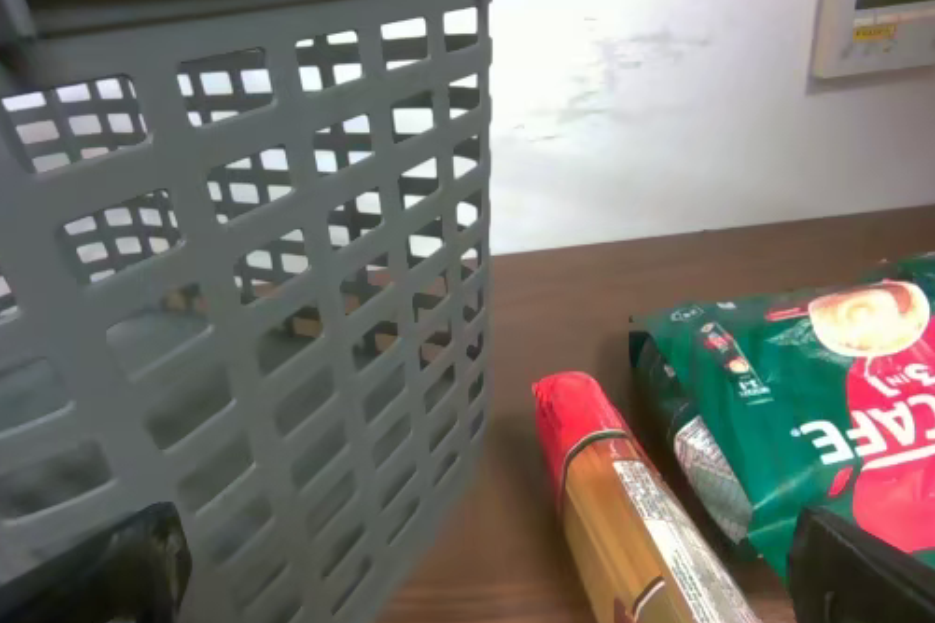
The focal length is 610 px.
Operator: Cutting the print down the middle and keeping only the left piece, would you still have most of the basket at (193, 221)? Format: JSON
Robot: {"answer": "yes"}
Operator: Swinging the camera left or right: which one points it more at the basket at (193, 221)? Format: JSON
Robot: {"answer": "left"}
